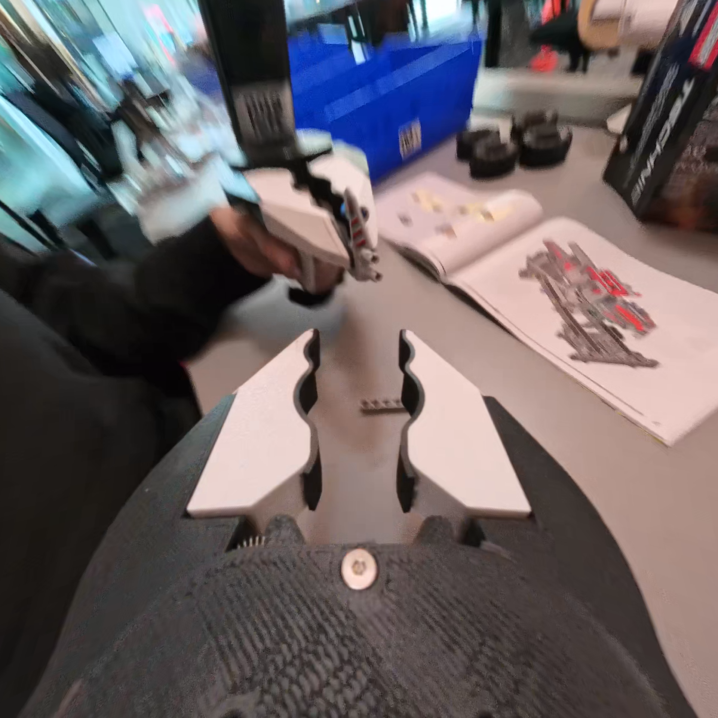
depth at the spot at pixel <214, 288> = 29 centimeters
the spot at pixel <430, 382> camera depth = 10 centimeters
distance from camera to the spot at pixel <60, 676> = 4 centimeters
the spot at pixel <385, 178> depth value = 45 centimeters
